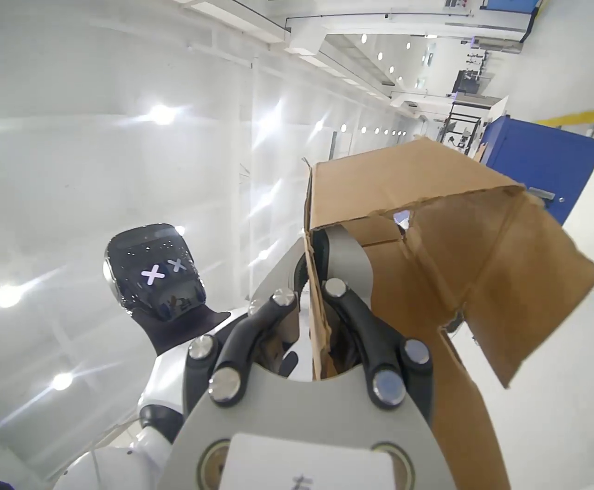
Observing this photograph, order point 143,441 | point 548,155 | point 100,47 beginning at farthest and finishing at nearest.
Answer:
point 100,47 → point 548,155 → point 143,441

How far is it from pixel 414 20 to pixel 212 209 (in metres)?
5.128

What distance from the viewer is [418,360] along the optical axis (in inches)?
2.57

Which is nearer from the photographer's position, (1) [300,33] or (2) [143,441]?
(2) [143,441]

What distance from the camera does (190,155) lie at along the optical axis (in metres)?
3.674

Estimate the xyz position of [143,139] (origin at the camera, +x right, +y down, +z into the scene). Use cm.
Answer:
(-237.5, -141.8, 312.1)

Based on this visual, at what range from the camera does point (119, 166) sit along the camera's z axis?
2.992m

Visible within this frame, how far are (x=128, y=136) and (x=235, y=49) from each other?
2349mm

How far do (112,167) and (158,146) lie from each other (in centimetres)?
71.1

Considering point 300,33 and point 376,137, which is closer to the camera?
point 300,33

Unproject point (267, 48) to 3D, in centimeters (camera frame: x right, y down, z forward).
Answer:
(-73.6, -359.6, 411.1)

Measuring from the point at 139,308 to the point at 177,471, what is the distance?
489 mm

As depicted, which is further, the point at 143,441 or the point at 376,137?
the point at 376,137

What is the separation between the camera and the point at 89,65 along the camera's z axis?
2.447 m

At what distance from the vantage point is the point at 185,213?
3.846 m

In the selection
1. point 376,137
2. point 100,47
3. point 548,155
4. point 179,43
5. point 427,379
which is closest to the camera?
point 427,379

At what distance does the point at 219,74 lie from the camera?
3652 millimetres

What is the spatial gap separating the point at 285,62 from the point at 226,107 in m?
1.749

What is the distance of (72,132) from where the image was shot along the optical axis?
2.514 meters

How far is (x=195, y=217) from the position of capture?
3993 mm

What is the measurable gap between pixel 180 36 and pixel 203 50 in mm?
374

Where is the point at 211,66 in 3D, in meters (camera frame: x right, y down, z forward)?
(-1.544, -2.800, 3.517)

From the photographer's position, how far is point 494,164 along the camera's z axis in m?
0.989
